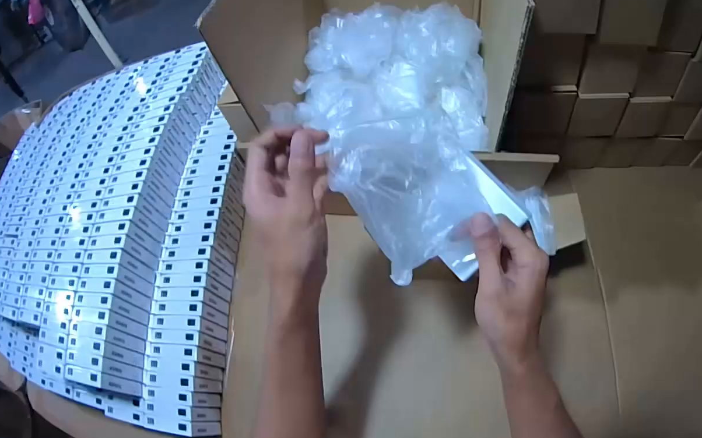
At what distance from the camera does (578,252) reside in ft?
1.621

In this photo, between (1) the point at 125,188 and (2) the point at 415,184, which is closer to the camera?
(2) the point at 415,184

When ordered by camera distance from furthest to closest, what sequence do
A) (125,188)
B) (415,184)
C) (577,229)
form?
(125,188) > (577,229) > (415,184)

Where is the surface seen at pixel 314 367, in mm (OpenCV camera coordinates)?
(-36, 140, 319)

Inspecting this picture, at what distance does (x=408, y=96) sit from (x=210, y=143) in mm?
360

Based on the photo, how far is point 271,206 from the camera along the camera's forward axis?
0.274 meters

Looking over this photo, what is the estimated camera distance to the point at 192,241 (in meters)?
0.518

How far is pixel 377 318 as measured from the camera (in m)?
0.503

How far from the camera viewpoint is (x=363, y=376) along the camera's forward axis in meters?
0.476

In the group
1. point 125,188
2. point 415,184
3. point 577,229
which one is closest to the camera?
point 415,184

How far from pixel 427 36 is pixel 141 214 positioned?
0.493m

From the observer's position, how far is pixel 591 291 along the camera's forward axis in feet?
1.545

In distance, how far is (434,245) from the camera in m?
0.278

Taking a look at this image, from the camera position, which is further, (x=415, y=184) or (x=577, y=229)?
(x=577, y=229)

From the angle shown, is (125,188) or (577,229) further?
(125,188)

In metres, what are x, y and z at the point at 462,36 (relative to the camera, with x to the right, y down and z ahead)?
(0.171, -0.288, 0.494)

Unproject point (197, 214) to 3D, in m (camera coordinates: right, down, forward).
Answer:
(-0.246, -0.004, 0.539)

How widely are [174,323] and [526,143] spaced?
23.25 inches

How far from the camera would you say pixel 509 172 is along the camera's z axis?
0.420m

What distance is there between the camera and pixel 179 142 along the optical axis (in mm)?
572

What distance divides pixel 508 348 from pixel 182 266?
0.455 m

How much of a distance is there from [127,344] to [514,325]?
47.6 cm

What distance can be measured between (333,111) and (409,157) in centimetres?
21.5
